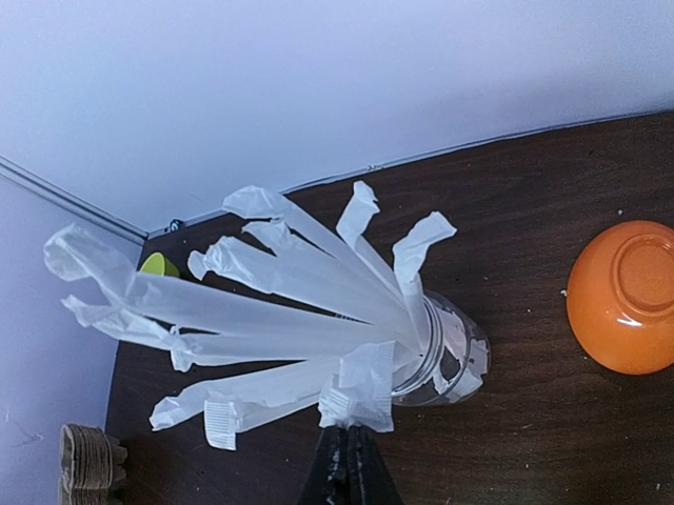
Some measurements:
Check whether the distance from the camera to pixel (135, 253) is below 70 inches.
yes

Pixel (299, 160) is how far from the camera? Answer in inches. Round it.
It's about 17 inches away.

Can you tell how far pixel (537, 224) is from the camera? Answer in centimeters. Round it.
That's 27 centimeters.

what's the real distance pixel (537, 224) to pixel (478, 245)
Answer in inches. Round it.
They're about 2 inches apart.

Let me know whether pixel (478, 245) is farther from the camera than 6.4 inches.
yes

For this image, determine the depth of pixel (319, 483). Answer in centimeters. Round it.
It's 6 centimeters away.

